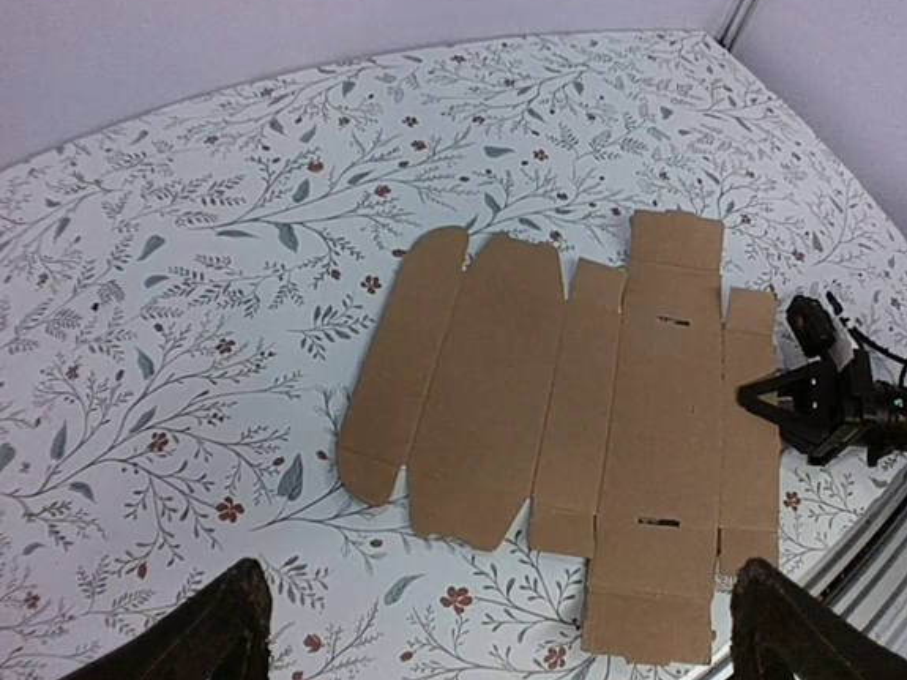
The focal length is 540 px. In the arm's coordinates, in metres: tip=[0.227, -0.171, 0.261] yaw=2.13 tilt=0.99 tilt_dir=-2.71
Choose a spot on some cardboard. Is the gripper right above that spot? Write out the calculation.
Cardboard: pixel (499, 384)
Going straight down, the gripper lands at: (424, 608)
Offset right in the picture ≈ 0.048 m
Offset up in the picture ≈ 0.166 m
Picture right, in the arm's axes = (cos(yaw), sin(yaw)) = (cos(2.13), sin(2.13)) = (-0.531, 0.848)
Picture up, in the arm's axes = (-sin(yaw), cos(yaw)) = (-0.848, -0.531)
Move = offset right × picture right + offset up × picture up = 0.048 × (-0.531, 0.848) + 0.166 × (-0.848, -0.531) = (-0.166, -0.047) m
New position = tip + move = (0.227, -0.171) + (-0.166, -0.047) = (0.061, -0.218) m
Distance to move = √((-0.166)² + (-0.047)²) = 0.173 m
Lined up (within 0.02 m)? 0.173 ≥ 0.02, so no
